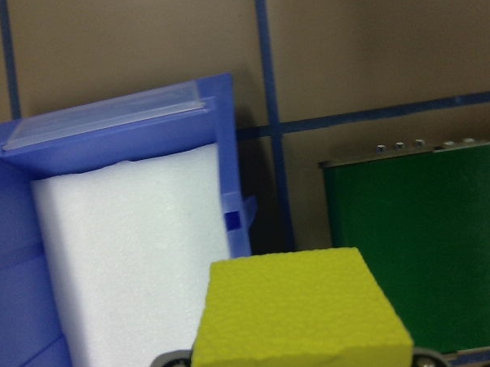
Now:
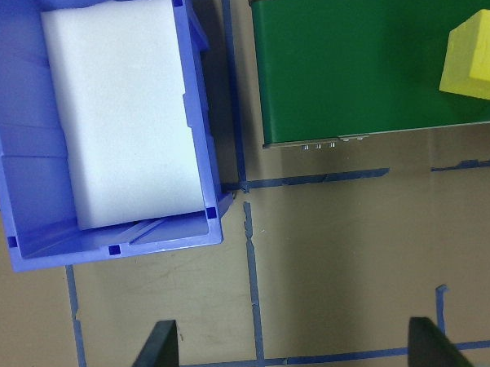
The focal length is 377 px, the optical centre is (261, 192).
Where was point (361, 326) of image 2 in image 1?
out of view
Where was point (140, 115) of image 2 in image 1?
[169, 313]
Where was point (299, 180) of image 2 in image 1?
out of view
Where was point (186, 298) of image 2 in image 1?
out of view
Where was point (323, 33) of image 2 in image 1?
[429, 209]
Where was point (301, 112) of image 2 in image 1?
[402, 319]
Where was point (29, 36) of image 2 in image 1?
[14, 223]
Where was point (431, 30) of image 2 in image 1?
out of view
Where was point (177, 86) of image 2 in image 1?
hidden
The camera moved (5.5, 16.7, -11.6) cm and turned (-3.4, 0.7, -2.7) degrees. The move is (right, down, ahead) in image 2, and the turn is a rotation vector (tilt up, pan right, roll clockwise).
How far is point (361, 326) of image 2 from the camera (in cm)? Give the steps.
In image 1: out of view, so can't triangulate
Depth by eye ≈ 49.2 cm
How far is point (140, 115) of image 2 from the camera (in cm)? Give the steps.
In image 1: (169, 313)
Lens distortion: small
With the camera's turn undone = (169, 313) rotated by (3.4, -0.7, 2.7) degrees = (161, 285)
Disparity in y = 285 - 115 = 170 px
Pixels from centre = 285 - 192 = 93 px
Depth = (focal length × move down - pixels from centre × move ahead) / disparity = (377 × 16.7 - 93 × (-11.6)) / 170 = (6295.9 - (-1078.8)) / 170 = 7374.7 / 170 = 43.4 cm
